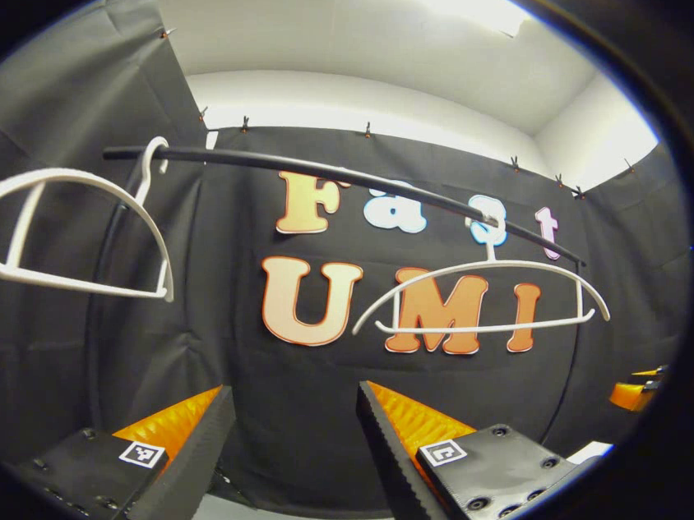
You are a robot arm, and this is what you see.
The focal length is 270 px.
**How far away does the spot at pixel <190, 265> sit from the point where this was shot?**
Roughly 77.2 centimeters from the viewpoint.

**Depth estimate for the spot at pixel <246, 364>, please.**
I'd estimate 76.2 centimeters.

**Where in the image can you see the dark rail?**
<345, 173>

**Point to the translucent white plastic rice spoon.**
No translucent white plastic rice spoon in view, so I can't say.

